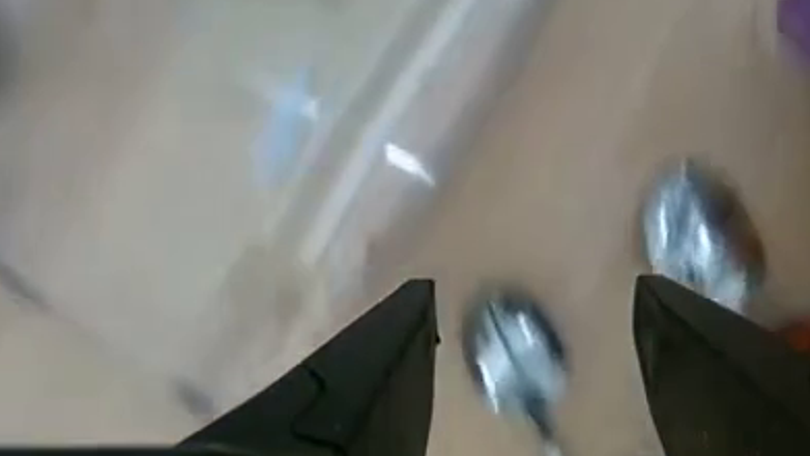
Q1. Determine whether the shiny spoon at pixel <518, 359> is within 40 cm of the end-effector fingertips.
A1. Yes.

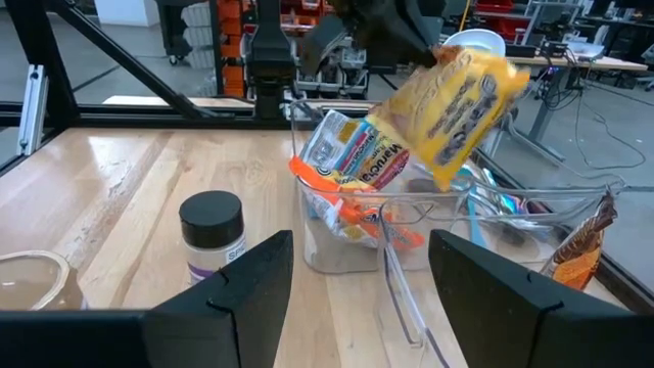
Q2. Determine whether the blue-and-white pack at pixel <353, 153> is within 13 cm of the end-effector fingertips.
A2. No.

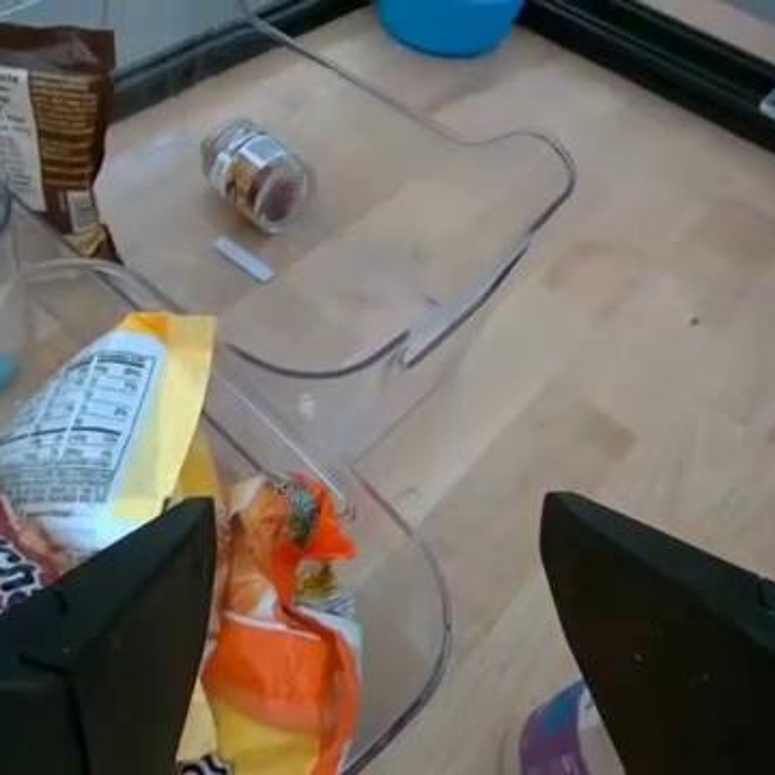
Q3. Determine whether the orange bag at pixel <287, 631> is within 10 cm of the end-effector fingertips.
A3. Yes.

